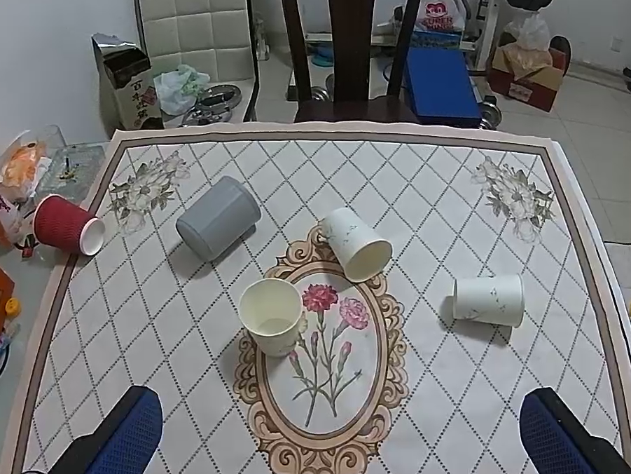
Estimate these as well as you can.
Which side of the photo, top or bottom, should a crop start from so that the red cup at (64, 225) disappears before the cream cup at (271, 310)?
Top
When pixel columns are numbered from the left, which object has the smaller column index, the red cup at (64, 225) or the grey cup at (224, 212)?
The red cup
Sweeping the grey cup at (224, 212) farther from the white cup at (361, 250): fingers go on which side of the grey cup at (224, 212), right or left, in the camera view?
Right
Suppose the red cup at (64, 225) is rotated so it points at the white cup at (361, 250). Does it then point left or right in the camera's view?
Right
